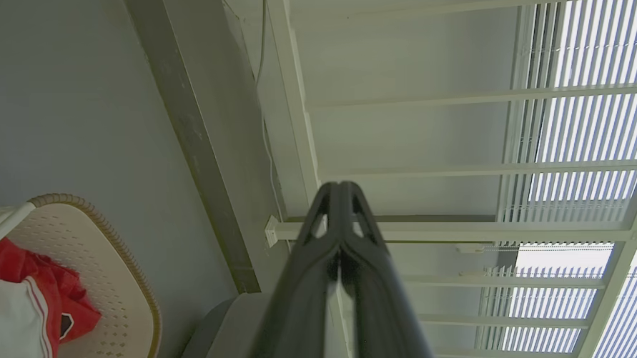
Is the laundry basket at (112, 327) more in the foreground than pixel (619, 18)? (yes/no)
Yes.
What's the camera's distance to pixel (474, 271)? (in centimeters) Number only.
108.4
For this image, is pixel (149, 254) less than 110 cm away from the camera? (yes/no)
Yes.
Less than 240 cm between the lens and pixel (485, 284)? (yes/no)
Yes.
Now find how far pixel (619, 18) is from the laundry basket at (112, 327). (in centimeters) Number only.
112.4
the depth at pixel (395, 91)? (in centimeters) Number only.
98.8
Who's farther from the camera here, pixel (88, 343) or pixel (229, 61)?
pixel (229, 61)
